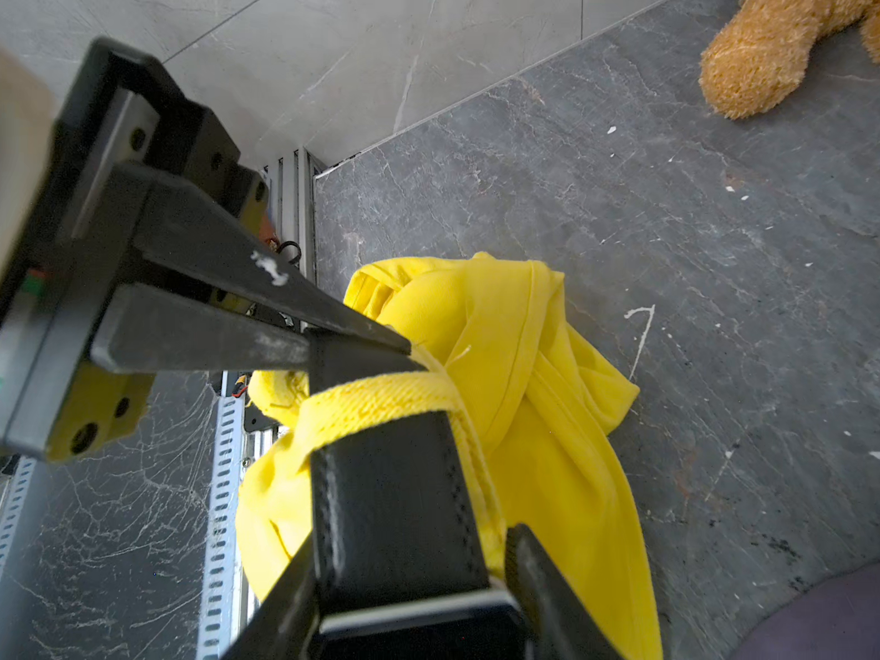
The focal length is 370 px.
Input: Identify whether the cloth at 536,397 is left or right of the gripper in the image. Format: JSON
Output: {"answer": "right"}
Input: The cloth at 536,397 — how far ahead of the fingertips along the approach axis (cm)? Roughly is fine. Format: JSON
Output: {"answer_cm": 17}
